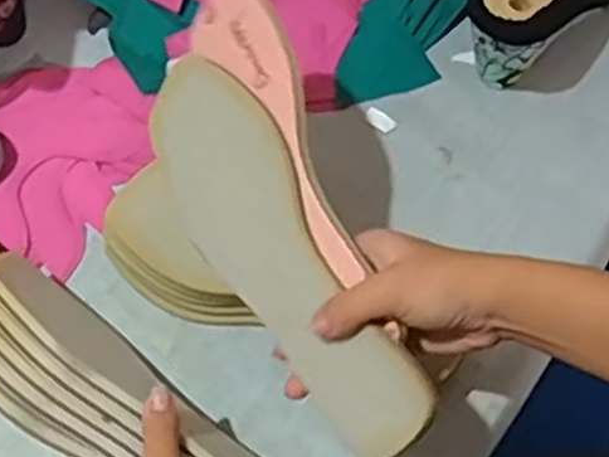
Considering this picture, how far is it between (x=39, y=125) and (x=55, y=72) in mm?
49

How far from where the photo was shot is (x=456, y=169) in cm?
62.6

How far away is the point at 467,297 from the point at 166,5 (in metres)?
0.35

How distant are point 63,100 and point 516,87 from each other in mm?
342

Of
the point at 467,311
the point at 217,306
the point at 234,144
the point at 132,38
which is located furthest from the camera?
the point at 132,38

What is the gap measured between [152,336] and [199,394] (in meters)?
0.05

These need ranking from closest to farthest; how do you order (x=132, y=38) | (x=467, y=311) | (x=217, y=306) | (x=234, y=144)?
(x=467, y=311), (x=234, y=144), (x=217, y=306), (x=132, y=38)

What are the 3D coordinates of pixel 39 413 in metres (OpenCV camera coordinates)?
(-0.144, 0.100, 0.492)

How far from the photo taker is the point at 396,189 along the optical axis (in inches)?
24.71

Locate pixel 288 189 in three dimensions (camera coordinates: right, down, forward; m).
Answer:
(-0.009, -0.022, 0.484)

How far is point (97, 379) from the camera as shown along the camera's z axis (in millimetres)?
496

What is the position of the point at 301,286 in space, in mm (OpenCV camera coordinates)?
(-2, 31, 485)

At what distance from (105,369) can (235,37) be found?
0.667 feet

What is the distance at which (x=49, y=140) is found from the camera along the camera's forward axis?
0.64 m

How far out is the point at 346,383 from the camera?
473mm

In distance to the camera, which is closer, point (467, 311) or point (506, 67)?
point (467, 311)

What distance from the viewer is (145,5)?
0.66 m

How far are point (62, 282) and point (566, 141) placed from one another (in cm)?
37.4

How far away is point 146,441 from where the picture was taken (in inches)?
19.28

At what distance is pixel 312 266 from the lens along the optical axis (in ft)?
1.58

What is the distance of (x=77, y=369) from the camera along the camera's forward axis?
496 millimetres

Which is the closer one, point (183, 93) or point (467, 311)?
point (467, 311)
